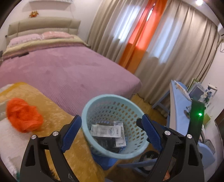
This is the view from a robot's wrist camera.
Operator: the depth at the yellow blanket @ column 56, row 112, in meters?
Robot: Somewhere near 0.191m.
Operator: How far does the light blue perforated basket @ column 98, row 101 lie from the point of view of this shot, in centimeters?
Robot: 33.4cm or so.
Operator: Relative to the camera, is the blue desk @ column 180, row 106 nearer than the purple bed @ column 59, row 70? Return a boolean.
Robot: True
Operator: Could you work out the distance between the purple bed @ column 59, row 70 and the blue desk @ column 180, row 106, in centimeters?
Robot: Around 113.0cm.
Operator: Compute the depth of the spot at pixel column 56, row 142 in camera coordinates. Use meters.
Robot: I'd estimate 0.054m.
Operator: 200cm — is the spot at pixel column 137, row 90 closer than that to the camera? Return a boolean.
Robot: True
